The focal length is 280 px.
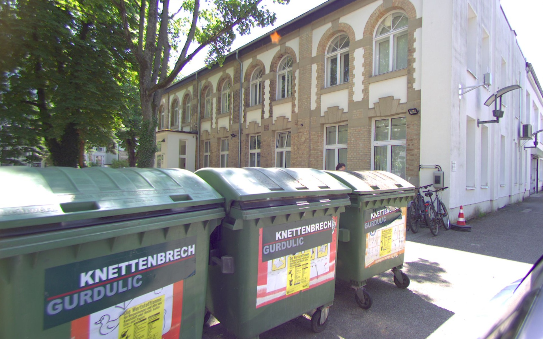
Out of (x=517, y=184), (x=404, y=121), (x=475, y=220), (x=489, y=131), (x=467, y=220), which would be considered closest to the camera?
(x=467, y=220)

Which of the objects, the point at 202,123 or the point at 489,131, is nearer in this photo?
the point at 489,131

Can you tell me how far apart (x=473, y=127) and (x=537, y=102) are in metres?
21.9

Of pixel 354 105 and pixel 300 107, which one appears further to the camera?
pixel 300 107

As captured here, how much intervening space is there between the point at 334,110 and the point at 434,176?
13.8 feet

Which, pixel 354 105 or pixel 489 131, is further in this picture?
pixel 489 131

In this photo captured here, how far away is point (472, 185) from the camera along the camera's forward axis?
964cm

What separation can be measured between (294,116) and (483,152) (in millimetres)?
7600

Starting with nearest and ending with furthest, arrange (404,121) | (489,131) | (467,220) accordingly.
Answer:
(467,220), (404,121), (489,131)

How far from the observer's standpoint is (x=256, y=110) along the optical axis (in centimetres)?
1447

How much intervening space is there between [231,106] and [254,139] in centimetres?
237

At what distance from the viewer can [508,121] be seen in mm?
13594

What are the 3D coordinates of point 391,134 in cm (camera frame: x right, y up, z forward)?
(415, 104, 942)

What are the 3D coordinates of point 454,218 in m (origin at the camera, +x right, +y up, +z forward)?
(5.29, -1.43, 7.95)

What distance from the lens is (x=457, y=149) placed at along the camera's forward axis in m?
8.09

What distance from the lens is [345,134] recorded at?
11.3m

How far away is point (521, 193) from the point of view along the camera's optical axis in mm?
16328

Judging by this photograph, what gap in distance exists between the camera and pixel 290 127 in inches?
508

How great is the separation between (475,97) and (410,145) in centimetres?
305

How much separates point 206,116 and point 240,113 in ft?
15.5

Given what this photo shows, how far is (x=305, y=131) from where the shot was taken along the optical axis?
1178 cm

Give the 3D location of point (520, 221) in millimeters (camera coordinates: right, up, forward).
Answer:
(7826, -1657, 8691)

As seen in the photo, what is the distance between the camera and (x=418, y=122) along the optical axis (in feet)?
28.0
